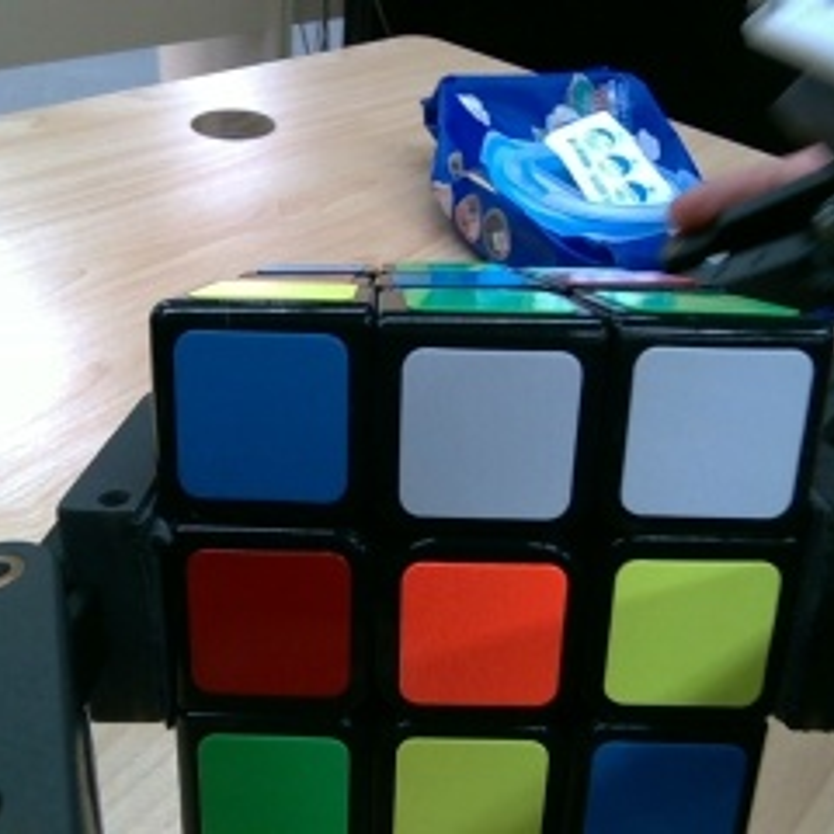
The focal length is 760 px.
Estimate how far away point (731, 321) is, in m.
0.065
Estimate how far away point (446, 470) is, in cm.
6.7
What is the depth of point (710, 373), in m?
0.065
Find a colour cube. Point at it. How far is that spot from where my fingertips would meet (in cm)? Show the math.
Where the fingertips would meet: pixel (434, 430), depth ~ 11.2 cm
Colour cube: pixel (488, 450), depth ~ 6.7 cm
Ahead = object depth - fingertip depth = 6.7 - 11.2 = -4.5 cm
Right of the fingertips ~ 0.1 cm
Down from the fingertips ~ 0.1 cm
Distance = sqrt(ahead**2 + right**2 + down**2) = sqrt((-4.5)**2 + 0.1**2 + 0.1**2) = 4.5 cm
